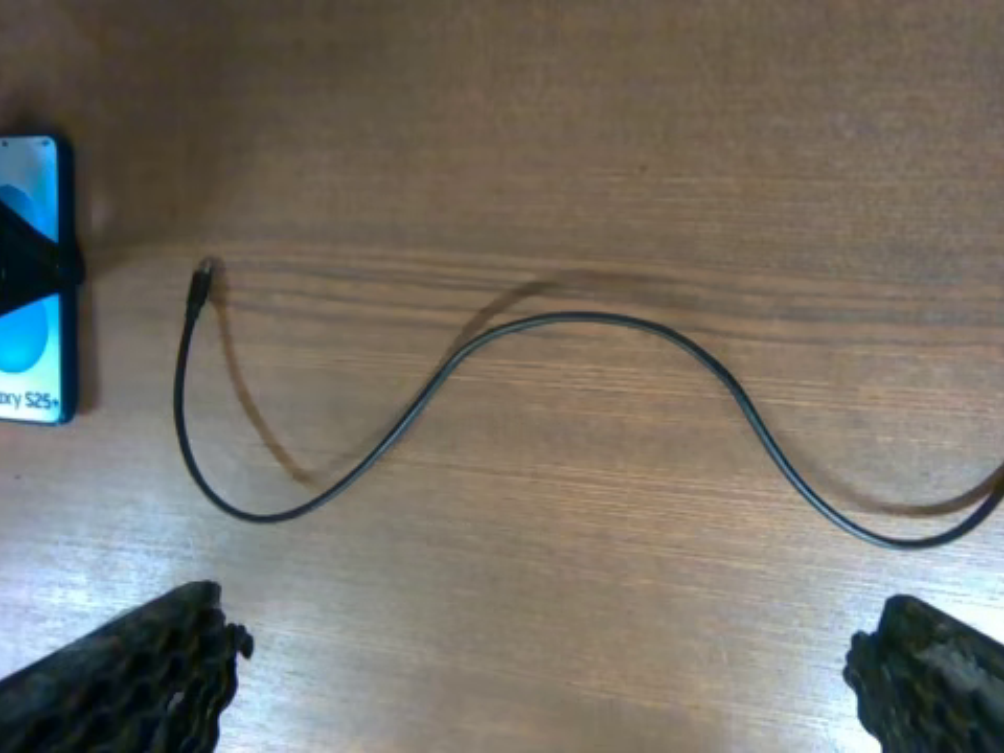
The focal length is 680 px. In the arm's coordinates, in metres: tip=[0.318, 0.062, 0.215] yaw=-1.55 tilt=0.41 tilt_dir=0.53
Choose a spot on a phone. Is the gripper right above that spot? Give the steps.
Phone: pixel (19, 352)
Spot straight below the gripper: (659, 417)
Error right in the image ≈ -0.356 m
Error up in the image ≈ 0.026 m
Image right, in the arm's axes = (cos(yaw), sin(yaw)) = (cos(-1.55), sin(-1.55)) = (0.021, -1.000)
Image up, in the arm's axes = (-sin(yaw), cos(yaw)) = (1.000, 0.021)
Move = error right · image right + error up · image up = -0.356 · (0.021, -1.000) + 0.026 · (1.000, 0.021) = (0.019, 0.357) m
New position = tip + move = (0.318, 0.062) + (0.019, 0.357) = (0.337, 0.419) m
Distance to move = √(0.019² + 0.357²) = 0.358 m
Lined up (within 0.02 m)? 0.358 ≥ 0.02, so no
